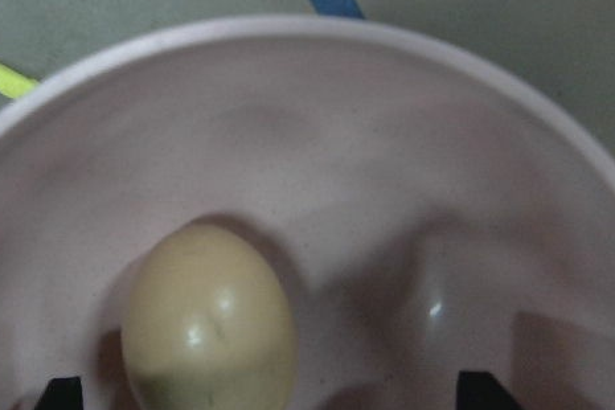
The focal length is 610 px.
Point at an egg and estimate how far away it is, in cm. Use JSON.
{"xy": [206, 340], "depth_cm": 14.2}
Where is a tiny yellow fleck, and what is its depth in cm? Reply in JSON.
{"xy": [9, 81], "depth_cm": 16.5}
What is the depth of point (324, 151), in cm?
15.5
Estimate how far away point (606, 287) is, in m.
0.124
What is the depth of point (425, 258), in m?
0.159
